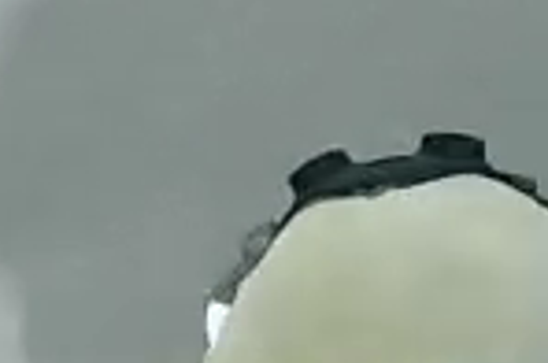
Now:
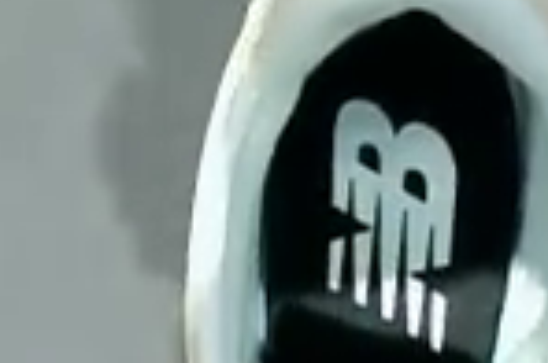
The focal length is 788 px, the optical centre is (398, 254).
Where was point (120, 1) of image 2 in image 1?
[29, 318]
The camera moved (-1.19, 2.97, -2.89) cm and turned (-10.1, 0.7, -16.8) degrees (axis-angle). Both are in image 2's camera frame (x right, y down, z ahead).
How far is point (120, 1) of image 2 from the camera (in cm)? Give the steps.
Same point in image 1: (29, 318)
Lens distortion: too large to triangulate
Depth ~ 21.2 cm
